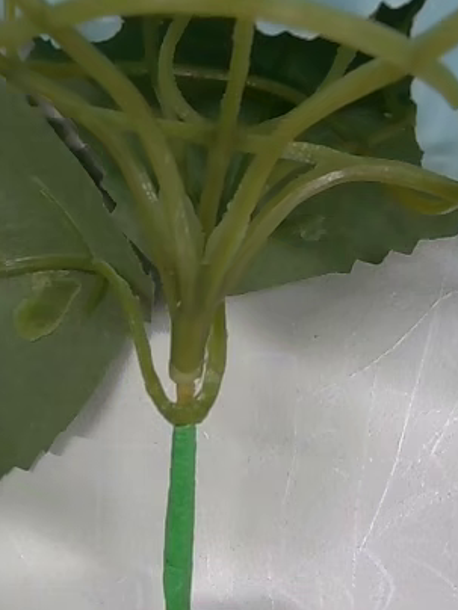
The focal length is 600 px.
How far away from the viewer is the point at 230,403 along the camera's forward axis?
0.360 ft

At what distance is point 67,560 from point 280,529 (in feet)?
0.145

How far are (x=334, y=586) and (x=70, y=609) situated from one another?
55mm

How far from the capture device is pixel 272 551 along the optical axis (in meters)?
0.115

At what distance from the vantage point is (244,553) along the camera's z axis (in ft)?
0.377

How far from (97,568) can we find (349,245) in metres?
0.081

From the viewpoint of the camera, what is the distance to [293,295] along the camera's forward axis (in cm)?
10.6

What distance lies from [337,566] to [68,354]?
66 mm

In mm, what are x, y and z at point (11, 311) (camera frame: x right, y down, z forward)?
(-39, 1, 103)

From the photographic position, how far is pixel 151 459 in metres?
0.112

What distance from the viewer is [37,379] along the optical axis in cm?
10.7

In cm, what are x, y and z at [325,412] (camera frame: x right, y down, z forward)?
(1.7, 2.0, 10.9)

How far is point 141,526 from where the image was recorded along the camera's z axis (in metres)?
0.115

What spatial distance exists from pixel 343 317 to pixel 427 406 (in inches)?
0.87

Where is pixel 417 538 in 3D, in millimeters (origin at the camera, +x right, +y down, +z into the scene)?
(35, 44, 113)

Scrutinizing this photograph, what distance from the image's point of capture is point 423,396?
0.355 feet

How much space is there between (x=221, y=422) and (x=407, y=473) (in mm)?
35

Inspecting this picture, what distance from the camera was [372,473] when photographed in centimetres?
11.1
